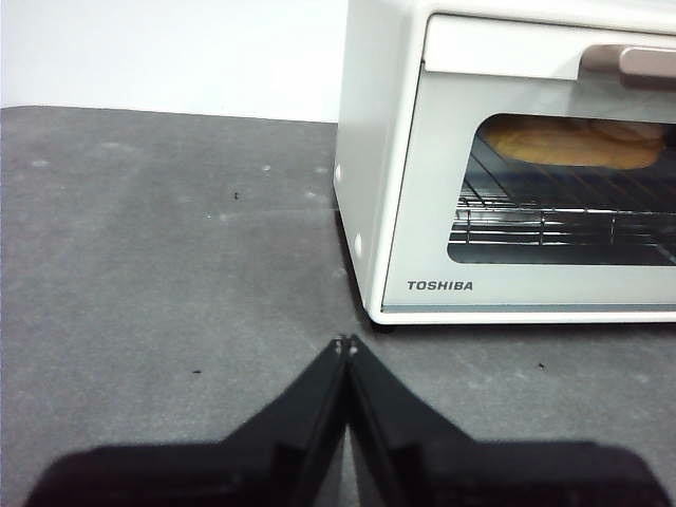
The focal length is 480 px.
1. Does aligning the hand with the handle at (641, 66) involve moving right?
yes
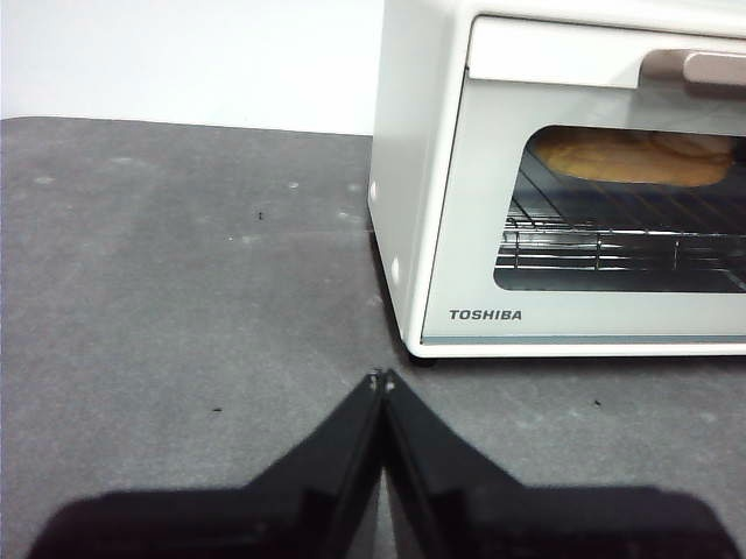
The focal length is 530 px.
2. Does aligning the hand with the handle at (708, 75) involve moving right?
yes
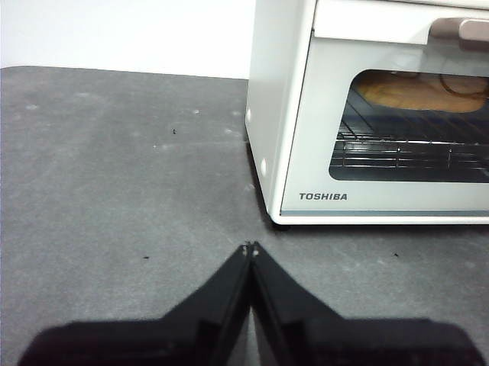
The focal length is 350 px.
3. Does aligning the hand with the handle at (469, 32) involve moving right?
yes
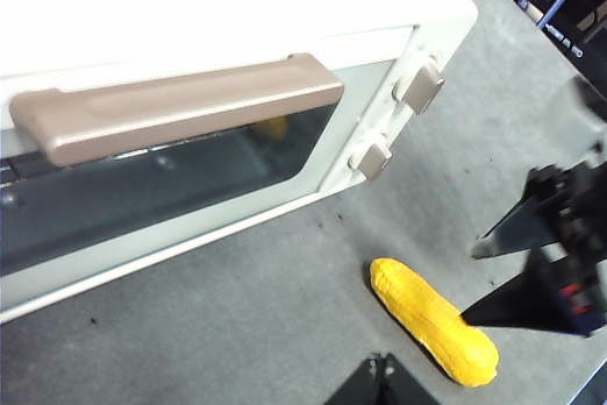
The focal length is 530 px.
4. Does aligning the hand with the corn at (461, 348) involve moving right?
yes
